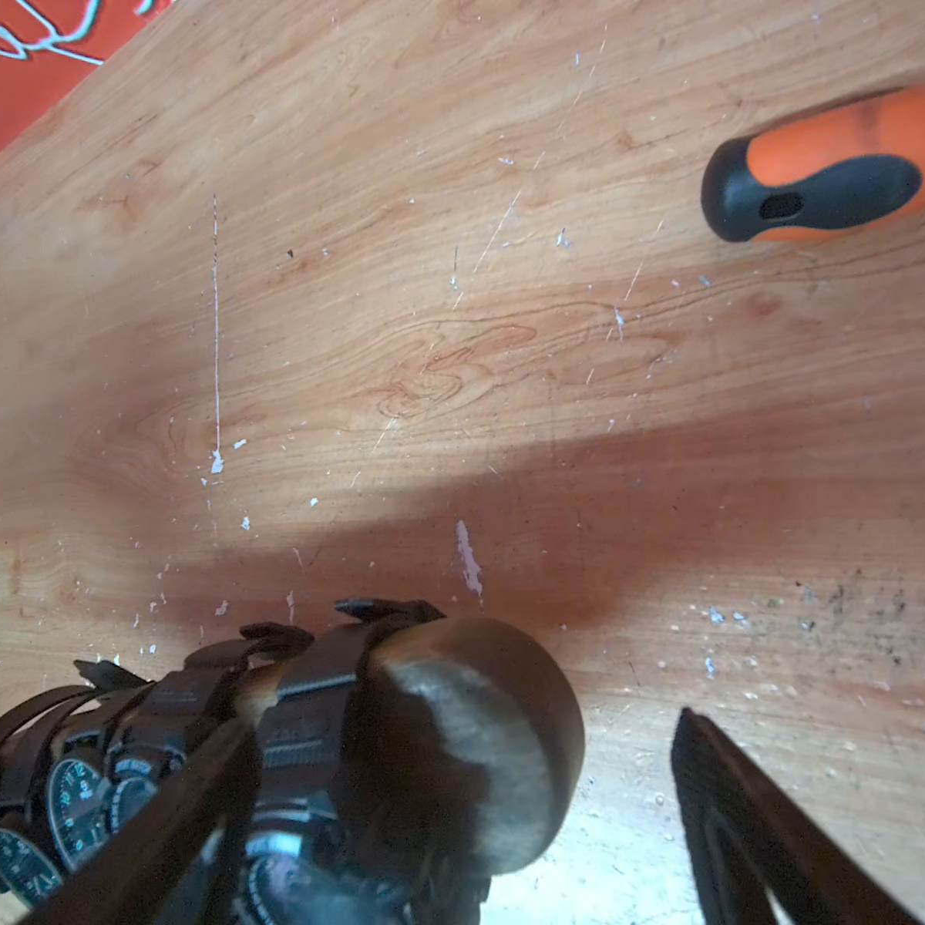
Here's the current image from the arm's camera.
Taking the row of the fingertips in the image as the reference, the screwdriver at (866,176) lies above it.
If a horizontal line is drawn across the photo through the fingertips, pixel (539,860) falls below it.
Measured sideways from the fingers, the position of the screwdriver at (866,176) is 10.6 centimeters to the right.
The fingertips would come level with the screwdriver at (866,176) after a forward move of 9.4 centimeters.
